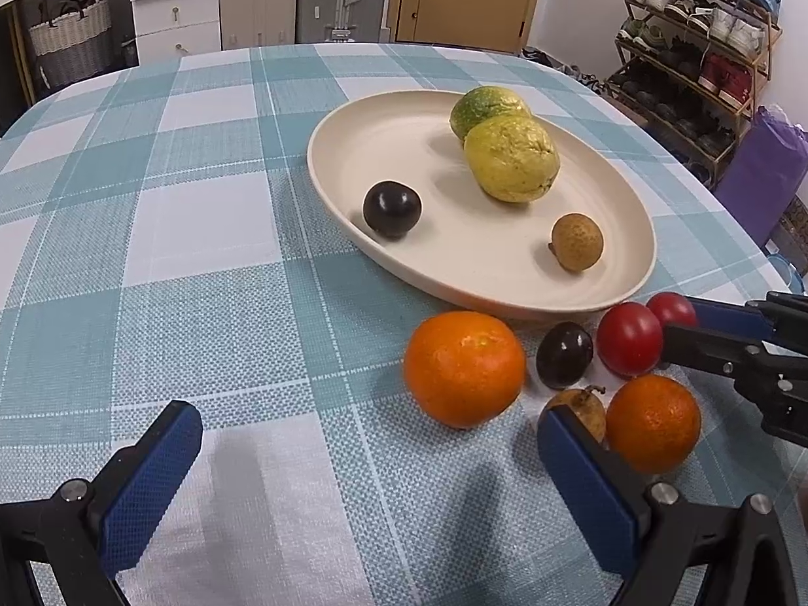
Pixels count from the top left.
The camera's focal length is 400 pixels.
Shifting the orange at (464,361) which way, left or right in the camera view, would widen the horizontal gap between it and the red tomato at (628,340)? left
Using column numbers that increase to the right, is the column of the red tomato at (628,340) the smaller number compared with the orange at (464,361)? no
